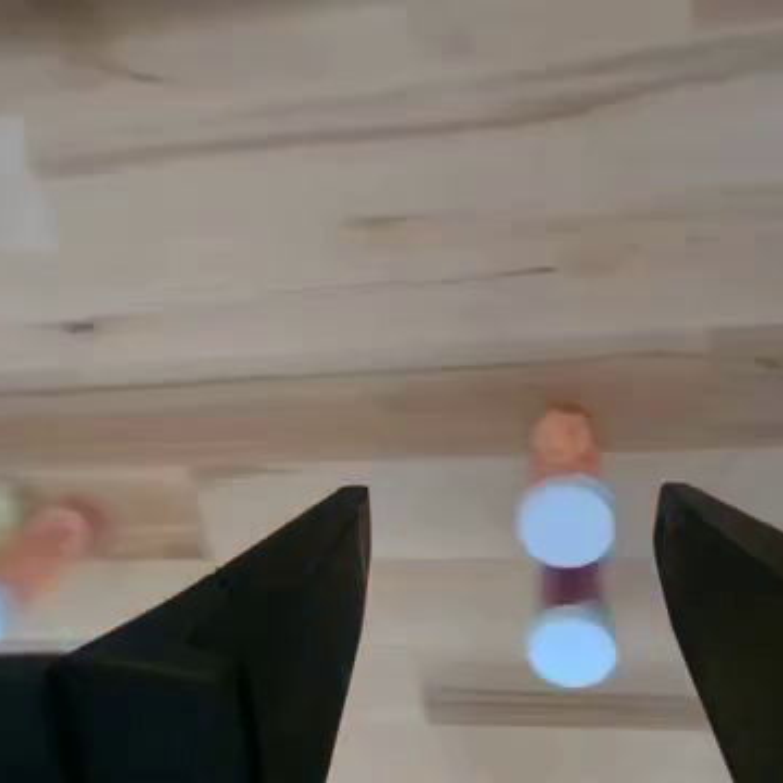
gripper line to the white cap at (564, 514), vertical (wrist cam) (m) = down by 0.044
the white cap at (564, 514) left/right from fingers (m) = right by 0.022
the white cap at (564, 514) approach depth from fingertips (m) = 0.075
